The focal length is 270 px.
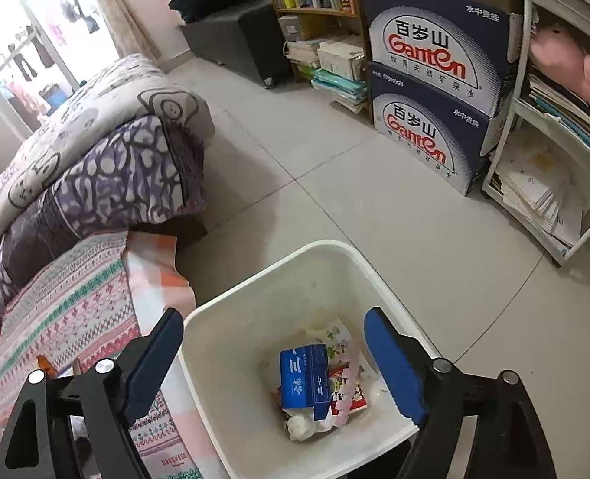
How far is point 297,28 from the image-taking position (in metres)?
0.765

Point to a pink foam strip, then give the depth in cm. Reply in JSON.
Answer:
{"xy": [347, 386], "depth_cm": 38.4}

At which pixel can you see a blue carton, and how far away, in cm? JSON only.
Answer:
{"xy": [304, 376], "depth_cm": 39.3}

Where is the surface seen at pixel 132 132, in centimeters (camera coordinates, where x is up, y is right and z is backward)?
(21.2, -31.3, -41.9)

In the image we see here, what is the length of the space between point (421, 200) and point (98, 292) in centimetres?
70.8

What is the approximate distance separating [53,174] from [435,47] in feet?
2.856

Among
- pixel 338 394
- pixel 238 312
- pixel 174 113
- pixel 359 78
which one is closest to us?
pixel 238 312

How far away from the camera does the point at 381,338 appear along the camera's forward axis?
97 mm

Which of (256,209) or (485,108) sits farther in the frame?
(256,209)

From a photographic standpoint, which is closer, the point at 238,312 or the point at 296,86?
the point at 238,312

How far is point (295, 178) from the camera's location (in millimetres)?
734

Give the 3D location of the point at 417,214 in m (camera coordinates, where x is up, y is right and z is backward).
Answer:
(0.060, 0.296, -0.595)

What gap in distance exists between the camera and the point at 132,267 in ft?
1.157

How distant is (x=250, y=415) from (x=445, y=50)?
2.397ft

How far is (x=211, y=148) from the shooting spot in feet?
3.008

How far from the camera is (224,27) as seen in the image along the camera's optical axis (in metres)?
0.886

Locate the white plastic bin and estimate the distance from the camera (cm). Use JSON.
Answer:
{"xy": [232, 341], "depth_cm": 33.0}

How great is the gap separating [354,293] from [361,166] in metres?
0.480

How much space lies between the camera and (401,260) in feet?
1.798

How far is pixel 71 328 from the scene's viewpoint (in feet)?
0.959
